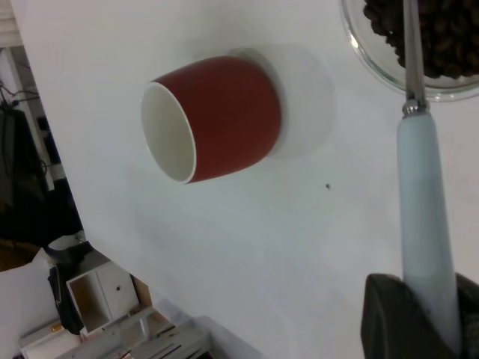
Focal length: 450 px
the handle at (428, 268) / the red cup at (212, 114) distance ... 23.4 centimeters
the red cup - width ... 11.2 centimeters
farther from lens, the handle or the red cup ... the red cup
